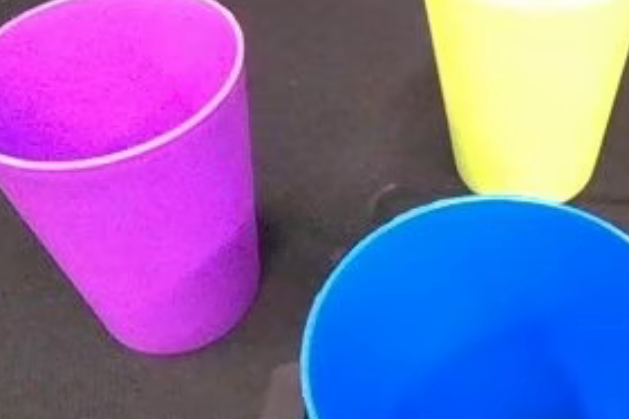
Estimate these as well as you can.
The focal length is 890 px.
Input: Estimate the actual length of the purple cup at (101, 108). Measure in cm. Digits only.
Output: 9.0
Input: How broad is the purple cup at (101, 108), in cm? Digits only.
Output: 5.7
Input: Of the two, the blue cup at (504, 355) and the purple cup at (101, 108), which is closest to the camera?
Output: blue cup
